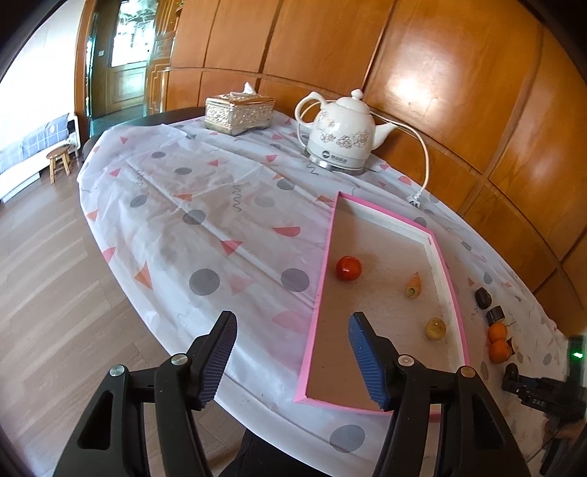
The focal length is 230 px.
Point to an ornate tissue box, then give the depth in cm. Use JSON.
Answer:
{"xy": [239, 113], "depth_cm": 47.6}

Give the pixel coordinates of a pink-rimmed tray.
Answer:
(367,312)

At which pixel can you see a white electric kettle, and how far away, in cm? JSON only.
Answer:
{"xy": [339, 136], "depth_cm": 42.0}

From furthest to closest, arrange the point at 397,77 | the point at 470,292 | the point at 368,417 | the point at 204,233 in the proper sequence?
the point at 397,77
the point at 470,292
the point at 204,233
the point at 368,417

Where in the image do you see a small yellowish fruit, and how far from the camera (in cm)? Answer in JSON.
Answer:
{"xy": [436, 328], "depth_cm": 20.9}

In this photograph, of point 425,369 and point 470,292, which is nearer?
point 425,369

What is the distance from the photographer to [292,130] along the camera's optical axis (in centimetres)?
59.9

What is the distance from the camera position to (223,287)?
21.2 centimetres

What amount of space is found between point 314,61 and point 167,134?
470mm

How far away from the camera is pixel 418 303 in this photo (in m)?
0.256

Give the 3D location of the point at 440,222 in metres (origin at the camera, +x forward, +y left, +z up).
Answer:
(0.453, -0.356, 0.080)

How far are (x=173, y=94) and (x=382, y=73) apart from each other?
3.711ft

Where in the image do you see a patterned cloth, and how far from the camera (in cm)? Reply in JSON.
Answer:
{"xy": [206, 206], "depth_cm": 29.1}

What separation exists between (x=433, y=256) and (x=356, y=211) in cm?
15.0

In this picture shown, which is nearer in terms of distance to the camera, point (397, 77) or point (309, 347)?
point (309, 347)

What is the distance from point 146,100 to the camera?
1.707 metres

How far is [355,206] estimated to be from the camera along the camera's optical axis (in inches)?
13.79

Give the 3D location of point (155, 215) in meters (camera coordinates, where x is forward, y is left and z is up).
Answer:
(0.254, 0.179, 0.052)

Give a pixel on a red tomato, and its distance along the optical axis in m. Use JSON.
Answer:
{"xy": [347, 268], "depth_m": 0.240}

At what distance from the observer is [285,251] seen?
0.875ft

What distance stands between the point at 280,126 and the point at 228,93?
35.3 centimetres

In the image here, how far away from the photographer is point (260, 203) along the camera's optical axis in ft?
1.066

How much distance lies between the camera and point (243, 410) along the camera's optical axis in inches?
6.13
